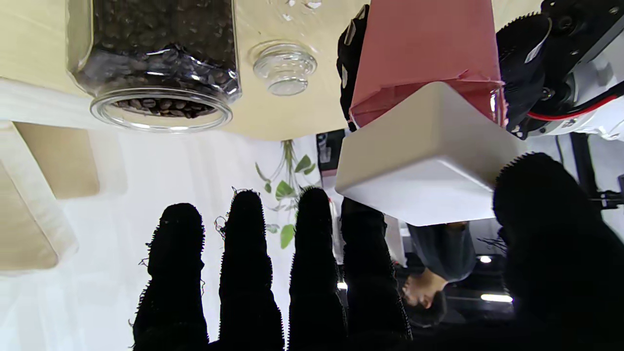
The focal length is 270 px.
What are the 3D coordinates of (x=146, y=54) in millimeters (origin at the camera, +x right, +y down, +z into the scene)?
(-96, -72, 159)

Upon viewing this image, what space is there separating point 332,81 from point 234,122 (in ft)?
1.019

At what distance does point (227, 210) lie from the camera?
71.7cm

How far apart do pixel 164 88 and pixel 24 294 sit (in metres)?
0.383

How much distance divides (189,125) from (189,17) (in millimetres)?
95

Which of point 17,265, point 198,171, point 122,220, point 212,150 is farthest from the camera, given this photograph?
point 212,150

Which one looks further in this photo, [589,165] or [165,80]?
[589,165]

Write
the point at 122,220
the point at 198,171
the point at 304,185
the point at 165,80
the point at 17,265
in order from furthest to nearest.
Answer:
the point at 304,185
the point at 198,171
the point at 122,220
the point at 17,265
the point at 165,80

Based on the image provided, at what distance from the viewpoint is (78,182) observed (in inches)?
16.56

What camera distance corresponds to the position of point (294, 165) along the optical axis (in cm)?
109.6

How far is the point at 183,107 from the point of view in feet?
0.744

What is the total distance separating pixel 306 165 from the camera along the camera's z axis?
112.6cm

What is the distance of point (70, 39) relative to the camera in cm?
16.8

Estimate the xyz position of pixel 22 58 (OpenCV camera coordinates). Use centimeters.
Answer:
(-36.1, -14.9, 33.0)

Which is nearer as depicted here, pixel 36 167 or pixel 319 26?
pixel 319 26

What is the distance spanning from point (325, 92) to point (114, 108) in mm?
429

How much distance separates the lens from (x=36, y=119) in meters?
0.391

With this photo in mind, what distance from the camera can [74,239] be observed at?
15.61 inches

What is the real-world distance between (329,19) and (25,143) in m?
0.457

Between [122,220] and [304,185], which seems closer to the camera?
[122,220]

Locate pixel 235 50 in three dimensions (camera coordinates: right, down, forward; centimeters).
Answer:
(-5.3, -9.3, 19.8)

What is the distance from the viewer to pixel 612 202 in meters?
0.683

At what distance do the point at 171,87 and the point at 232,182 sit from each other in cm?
61.6
